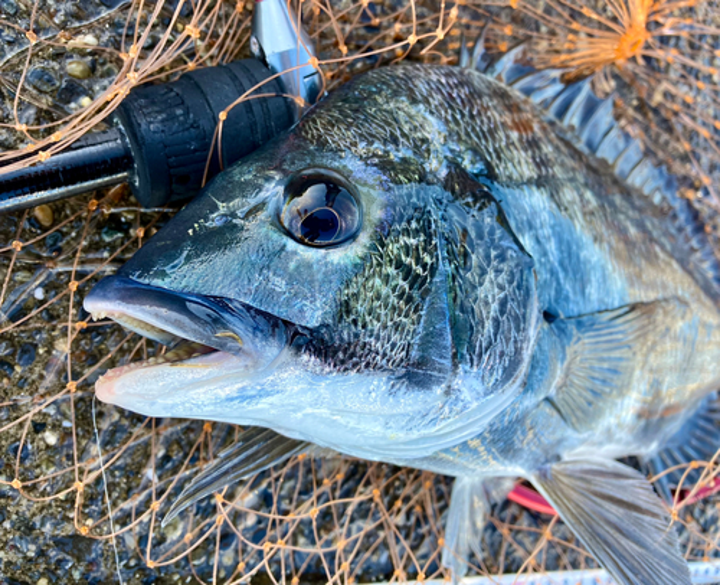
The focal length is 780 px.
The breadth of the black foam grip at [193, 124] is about 26 millimeters.
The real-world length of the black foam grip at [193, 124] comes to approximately 42 millimeters.
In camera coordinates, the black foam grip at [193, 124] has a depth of 199 millimeters.
